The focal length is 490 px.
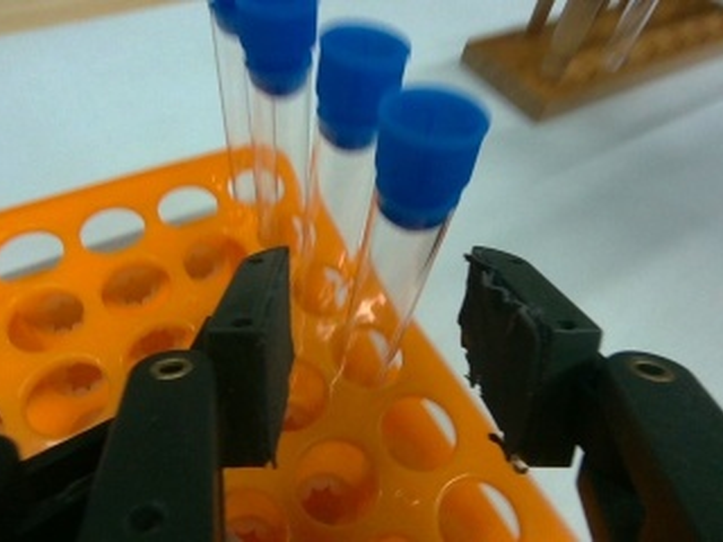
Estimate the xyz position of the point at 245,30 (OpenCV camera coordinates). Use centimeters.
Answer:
(-2.2, -4.6, 9.2)

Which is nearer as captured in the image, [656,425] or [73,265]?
[656,425]

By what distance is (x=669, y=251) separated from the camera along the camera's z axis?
0.770ft

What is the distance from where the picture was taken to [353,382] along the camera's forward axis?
0.394 feet

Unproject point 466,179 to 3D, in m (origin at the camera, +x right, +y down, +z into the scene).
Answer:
(0.016, -0.014, 0.076)

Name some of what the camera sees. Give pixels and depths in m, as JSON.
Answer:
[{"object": "orange rack", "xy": [25, 328], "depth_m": 0.120}]

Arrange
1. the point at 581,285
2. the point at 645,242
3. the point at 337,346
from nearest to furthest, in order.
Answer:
the point at 337,346
the point at 581,285
the point at 645,242

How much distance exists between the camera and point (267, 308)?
3.05 inches

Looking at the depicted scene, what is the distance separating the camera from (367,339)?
0.113 m

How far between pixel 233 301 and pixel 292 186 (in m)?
0.055

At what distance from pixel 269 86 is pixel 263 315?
0.170 feet

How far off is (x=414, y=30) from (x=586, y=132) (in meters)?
0.129

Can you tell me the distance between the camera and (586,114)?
11.56 inches

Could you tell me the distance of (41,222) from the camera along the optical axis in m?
0.134

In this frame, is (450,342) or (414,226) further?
(450,342)

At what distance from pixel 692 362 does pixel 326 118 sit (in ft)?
0.614

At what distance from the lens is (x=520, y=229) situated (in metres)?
0.230

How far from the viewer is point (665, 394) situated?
0.066m
